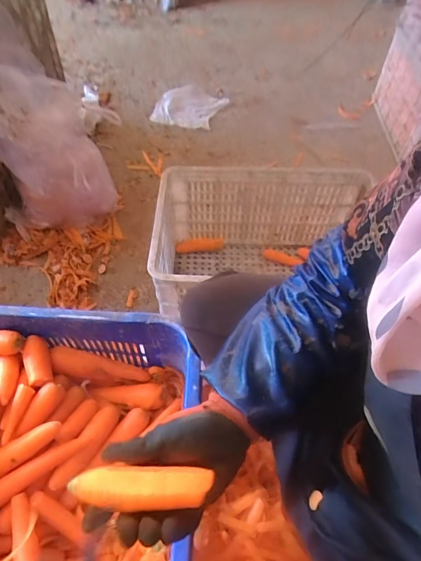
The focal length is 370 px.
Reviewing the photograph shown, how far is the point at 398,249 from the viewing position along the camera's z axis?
0.777 feet

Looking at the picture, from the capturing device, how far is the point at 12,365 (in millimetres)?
650

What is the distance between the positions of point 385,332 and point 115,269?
3.211ft

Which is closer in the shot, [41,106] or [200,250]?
[41,106]

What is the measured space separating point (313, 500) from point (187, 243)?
2.593ft

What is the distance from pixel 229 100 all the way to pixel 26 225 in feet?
3.286

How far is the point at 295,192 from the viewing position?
0.992 meters

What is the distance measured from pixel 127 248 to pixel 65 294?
0.252 m

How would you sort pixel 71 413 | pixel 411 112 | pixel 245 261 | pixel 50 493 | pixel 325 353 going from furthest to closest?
pixel 411 112 > pixel 245 261 > pixel 71 413 > pixel 50 493 > pixel 325 353

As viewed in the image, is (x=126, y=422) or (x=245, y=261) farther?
(x=245, y=261)

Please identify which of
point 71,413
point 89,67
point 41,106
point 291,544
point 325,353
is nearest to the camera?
point 325,353

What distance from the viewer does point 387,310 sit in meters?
0.223

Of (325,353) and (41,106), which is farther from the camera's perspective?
(41,106)

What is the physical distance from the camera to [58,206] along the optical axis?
43.58 inches

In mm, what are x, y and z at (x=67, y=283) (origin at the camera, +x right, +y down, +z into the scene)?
(-406, 8, 1035)

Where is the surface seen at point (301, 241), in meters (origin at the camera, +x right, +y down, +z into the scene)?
(0.274, -0.118, 1.125)

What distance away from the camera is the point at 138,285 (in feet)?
3.487

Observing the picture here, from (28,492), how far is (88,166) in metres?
0.857

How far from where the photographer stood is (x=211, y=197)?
3.331 ft

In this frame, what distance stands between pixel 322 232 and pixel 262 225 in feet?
0.574

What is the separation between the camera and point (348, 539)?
406 mm

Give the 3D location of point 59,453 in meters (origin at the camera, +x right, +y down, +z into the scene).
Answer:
(-0.248, 0.283, 0.589)

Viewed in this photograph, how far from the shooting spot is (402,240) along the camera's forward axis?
0.767ft
